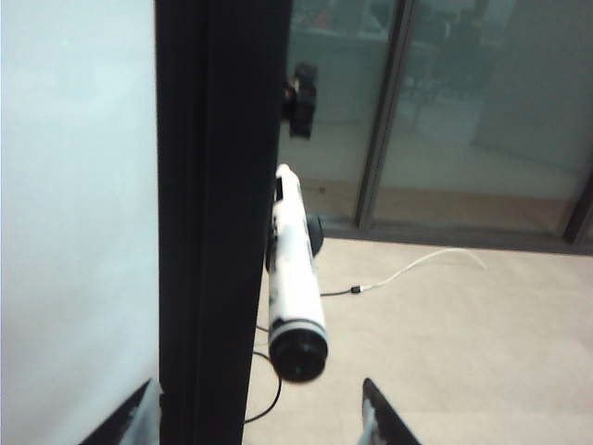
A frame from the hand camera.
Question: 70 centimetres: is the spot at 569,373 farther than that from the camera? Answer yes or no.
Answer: Yes

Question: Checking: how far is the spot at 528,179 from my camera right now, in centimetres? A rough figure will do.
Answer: Around 189 centimetres.

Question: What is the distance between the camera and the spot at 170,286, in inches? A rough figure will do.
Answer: Depth: 6 inches.

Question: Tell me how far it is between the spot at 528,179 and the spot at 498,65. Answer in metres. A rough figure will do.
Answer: Roughly 0.55 metres in a straight line.

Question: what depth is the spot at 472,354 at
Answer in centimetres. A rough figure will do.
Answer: Looks like 137 centimetres.

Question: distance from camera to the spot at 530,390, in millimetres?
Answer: About 1263 millimetres from the camera.

